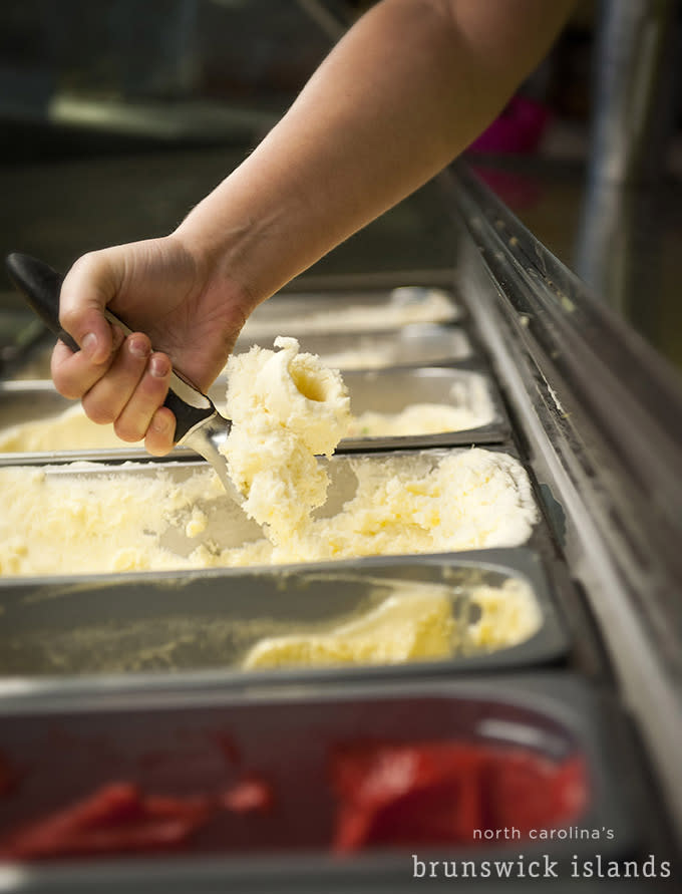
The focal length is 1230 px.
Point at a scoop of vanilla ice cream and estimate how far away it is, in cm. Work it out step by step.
Pixel: (283, 432)
Endpoints: (281, 541), (285, 338)
Size in the image = sqrt((285 - 281)^2 + (541 - 338)^2) = 203 px
True size: about 10.5 cm
Depth = focal length * true size / size in the image = 1230 * 10.5 / 203 = 63.6 cm
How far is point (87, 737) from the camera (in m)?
0.473
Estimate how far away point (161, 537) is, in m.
0.687
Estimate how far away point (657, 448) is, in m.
0.469
